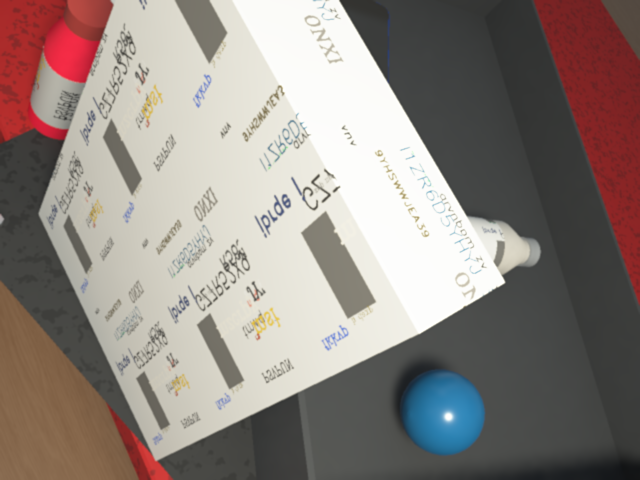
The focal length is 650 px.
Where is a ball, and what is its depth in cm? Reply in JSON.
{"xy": [442, 412], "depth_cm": 49.1}
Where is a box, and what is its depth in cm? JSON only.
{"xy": [248, 210], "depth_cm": 26.3}
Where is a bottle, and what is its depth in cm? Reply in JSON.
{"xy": [67, 65], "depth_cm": 42.4}
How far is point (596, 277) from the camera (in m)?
0.69
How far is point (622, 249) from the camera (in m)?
0.81
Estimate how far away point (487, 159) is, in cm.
74.6
